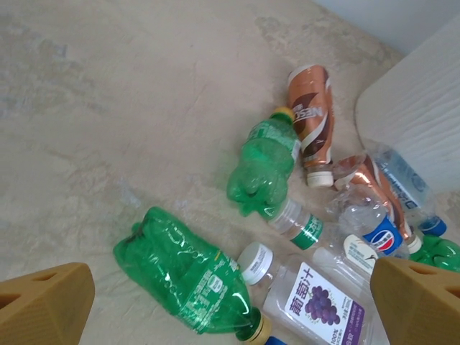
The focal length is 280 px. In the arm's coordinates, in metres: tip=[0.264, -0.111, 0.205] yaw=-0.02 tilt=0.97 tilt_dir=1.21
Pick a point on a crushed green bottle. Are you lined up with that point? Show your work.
Crushed green bottle: pixel (438, 251)
Spot straight below the gripper: (137, 288)
Gap right in the image ≈ 0.391 m
Gap up in the image ≈ 0.054 m
Image right, in the arm's axes = (cos(yaw), sin(yaw)) = (cos(-0.02), sin(-0.02)) = (1.000, -0.020)
Image up, in the arm's axes = (-sin(yaw), cos(yaw)) = (0.020, 1.000)
Move = gap right · image right + gap up · image up = 0.391 · (1.000, -0.020) + 0.054 · (0.020, 1.000) = (0.392, 0.046) m
Target = tip + move = (0.264, -0.111) + (0.392, 0.046) = (0.656, -0.065) m
Distance to move = √(0.392² + 0.046²) = 0.395 m
Lined up (within 0.02 m)? 0.395 ≥ 0.02, so no
